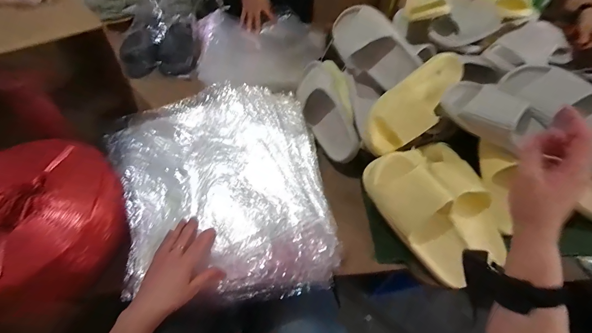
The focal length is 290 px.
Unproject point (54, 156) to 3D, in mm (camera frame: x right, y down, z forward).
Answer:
(-432, -17, 515)

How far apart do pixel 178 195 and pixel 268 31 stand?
0.772 metres

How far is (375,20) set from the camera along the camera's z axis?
67.4 cm

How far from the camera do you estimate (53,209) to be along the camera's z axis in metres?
0.459

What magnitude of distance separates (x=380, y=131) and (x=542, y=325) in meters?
0.399

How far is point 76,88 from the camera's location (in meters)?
0.708

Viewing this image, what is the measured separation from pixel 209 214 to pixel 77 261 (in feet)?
0.694

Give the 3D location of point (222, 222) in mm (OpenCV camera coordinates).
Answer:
(-138, 106, 543)

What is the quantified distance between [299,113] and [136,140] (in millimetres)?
362

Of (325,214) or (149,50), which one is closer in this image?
(325,214)

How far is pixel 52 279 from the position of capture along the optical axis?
1.398ft

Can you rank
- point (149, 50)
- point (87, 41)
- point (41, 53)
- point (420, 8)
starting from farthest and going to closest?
point (149, 50), point (420, 8), point (87, 41), point (41, 53)

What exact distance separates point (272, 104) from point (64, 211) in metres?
0.441

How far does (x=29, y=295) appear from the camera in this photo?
40.7 cm

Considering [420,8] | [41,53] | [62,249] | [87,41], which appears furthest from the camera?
[420,8]

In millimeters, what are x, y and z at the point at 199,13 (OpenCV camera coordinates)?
(-394, -627, 1179)

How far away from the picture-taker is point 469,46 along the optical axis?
71.9cm

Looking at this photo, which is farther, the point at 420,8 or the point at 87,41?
the point at 420,8

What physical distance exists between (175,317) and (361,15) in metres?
0.754

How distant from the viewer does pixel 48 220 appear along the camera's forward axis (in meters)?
0.449

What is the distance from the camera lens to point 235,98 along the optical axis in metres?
0.683

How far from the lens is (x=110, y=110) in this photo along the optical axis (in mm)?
864

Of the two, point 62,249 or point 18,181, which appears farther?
point 18,181
